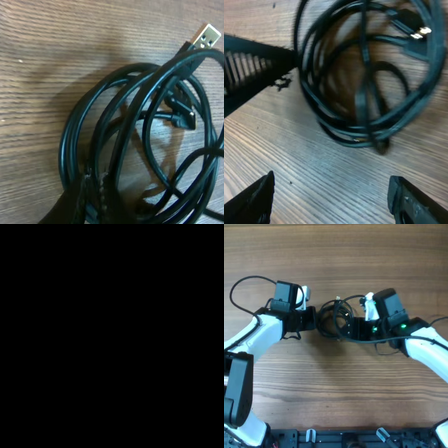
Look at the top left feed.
Q: Is the coil at x=157, y=137 found on the right side of the jaws from the camera's view?
A: yes
Q: I need the distance between the fingertips and the silver USB plug at x=206, y=37. I need it in millimetres. Leave out the unit.
A: 111
